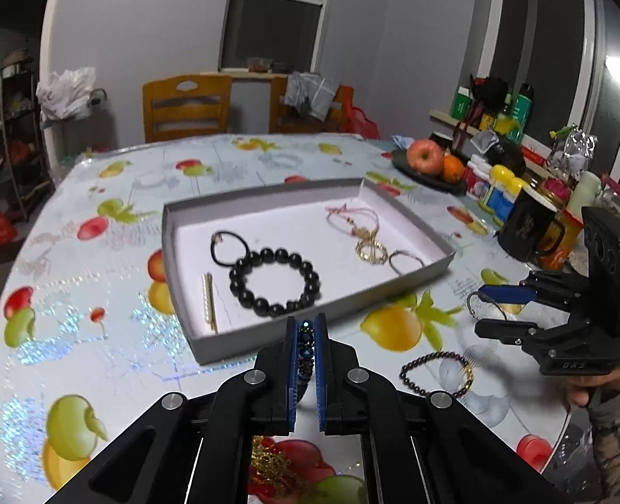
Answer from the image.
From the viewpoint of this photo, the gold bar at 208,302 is 21.9 cm away.
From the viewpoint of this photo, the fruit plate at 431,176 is 53.3 cm away.
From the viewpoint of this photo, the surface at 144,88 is 85.9 cm away.
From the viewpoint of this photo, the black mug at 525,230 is 35.1 cm away.
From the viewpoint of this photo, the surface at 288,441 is 14.6 cm away.
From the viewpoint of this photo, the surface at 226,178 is 42.5 cm away.
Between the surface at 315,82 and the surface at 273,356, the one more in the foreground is the surface at 273,356.
